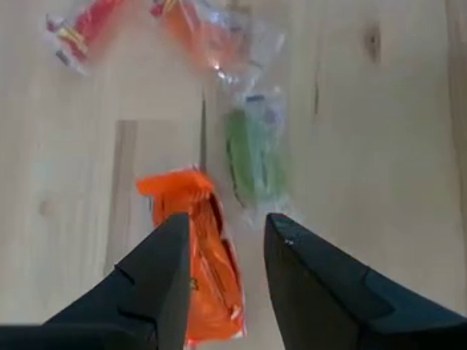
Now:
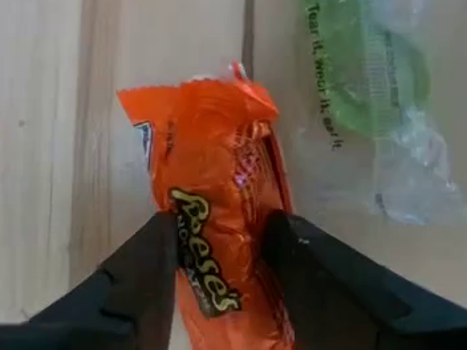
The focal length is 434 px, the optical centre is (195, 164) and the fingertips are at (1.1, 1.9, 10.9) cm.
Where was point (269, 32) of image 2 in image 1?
[209, 150]
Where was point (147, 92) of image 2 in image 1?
[151, 178]
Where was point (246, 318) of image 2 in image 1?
[204, 295]
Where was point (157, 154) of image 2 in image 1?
[156, 210]
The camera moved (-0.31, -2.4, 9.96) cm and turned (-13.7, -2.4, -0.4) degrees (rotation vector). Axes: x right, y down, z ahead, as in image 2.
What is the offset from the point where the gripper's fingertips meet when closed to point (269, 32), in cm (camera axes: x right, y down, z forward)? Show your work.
Match in image 1: (209, 150)
Lens distortion: too large to triangulate
Depth ≈ 10.4 cm
Right of the camera = (x - centre x) · depth / focal length = (269 - 195) · 10.4 / 434 = 1.8 cm
Down from the camera = (y - centre y) · depth / focal length = (32 - 164) · 10.4 / 434 = -3.2 cm
From the fingertips = (right, down, depth) - fingertips = (1.8, -3.2, 10.4) - (1.1, 1.9, 10.9) = (0.7, -5.1, -0.5) cm
Would the fingertips close on that exact spot? no
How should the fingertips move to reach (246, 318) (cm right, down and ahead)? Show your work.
Match in image 1: (204, 295)
Lens distortion: small
Corrected for the turn = (204, 295) rotated by (13.7, 2.4, 0.4) degrees = (221, 188)
Shift in y = 188 - 318 = -130 px
Pixels from centre = 188 - 164 = 24 px
Depth = (focal length · move down - pixels from centre · move ahead) / shift = (434 · (-2.4) - 24 · 9.96) / (-130) = (-1041.6 - 239.04) / (-130) = -1280.64 / (-130) = 9.9 cm
Right of the camera = (x - centre x) · depth / focal length = (246 - 195) · 9.9 / 434 = 1.2 cm
Down from the camera = (y - centre y) · depth / focal length = (318 - 164) · 9.9 / 434 = 3.5 cm
From the fingertips = (right, down, depth) - fingertips = (1.2, 3.5, 9.9) - (1.1, 1.9, 10.9) = (0.1, 1.6, -1.0) cm
Would the fingertips close on that exact spot? maybe
